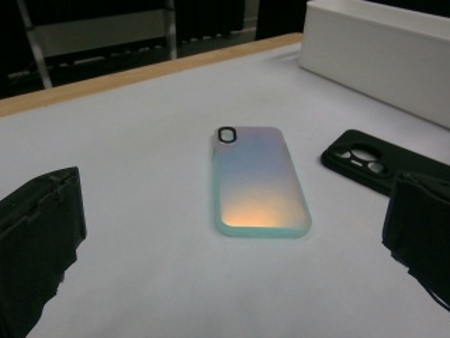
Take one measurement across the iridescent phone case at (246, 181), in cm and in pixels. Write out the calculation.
Real span ≈ 7.4 cm
Opposite edges: (214, 181), (297, 181)
Span in pixels = 297 − 214 = 83 px
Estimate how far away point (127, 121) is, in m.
0.356
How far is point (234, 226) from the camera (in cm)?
23.1
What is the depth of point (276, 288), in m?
0.201
